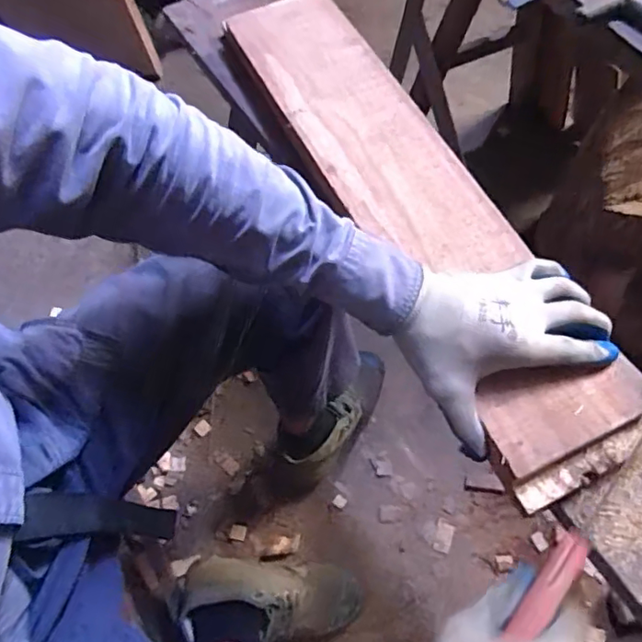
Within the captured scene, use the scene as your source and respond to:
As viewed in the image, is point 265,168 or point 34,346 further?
point 34,346

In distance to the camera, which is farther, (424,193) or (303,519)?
(303,519)

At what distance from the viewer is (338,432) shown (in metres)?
0.809

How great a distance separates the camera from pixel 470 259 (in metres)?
0.489

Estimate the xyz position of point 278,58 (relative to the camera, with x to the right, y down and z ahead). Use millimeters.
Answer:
(-51, -309, 639)

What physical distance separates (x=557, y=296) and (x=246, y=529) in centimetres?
63.8

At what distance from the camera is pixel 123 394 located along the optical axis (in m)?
0.507

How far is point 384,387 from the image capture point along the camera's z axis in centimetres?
97.6

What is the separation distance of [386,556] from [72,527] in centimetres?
55.5

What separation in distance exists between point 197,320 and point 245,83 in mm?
322

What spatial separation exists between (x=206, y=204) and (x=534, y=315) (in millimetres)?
259

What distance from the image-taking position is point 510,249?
49.0 cm

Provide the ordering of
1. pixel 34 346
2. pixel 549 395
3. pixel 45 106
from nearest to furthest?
pixel 45 106, pixel 549 395, pixel 34 346

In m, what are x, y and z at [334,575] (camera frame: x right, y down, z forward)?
(0.019, 0.360, 0.772)

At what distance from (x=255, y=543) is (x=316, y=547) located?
0.097 meters

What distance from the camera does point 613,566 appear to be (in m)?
0.392

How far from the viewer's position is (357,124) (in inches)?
22.71

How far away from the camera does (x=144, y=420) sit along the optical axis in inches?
20.65

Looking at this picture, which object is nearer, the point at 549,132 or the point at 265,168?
the point at 265,168

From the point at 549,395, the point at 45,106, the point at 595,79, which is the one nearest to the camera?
the point at 45,106

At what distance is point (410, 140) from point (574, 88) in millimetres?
808

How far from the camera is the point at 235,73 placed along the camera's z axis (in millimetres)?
677

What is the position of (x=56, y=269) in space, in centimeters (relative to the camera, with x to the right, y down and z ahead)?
(-55.5, -10.9, 113.2)
